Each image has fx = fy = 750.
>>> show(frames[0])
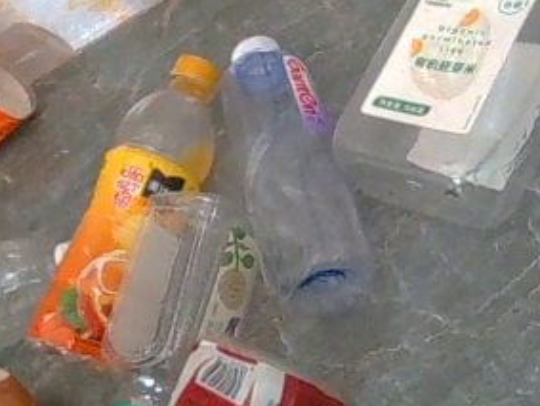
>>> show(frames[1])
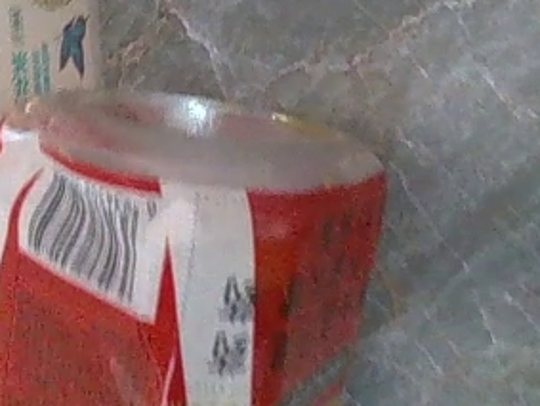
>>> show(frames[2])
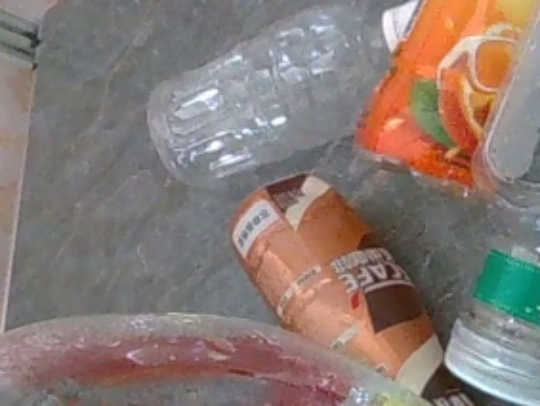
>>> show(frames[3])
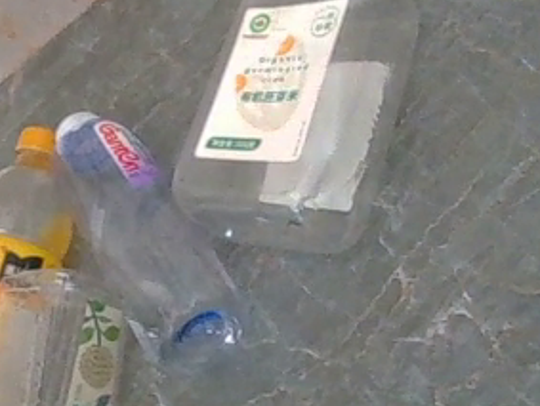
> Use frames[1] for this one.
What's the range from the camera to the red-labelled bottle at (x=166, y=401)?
Somewhere near 0.113 metres.
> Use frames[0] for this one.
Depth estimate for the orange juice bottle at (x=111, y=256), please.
The orange juice bottle at (x=111, y=256) sits about 0.417 metres away.
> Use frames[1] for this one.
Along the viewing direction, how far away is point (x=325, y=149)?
Around 0.134 metres.
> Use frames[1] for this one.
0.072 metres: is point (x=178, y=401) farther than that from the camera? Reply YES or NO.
YES
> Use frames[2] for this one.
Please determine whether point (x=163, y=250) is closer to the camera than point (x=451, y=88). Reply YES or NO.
NO
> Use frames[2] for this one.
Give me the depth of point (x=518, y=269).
Approximately 0.257 metres.
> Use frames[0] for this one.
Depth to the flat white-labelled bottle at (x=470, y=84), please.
Roughly 0.347 metres.
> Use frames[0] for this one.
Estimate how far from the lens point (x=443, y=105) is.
Around 0.349 metres.
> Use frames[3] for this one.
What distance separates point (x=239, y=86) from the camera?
Roughly 0.364 metres.
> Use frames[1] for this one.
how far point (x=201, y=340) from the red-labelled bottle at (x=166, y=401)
I'd say 0.011 metres.
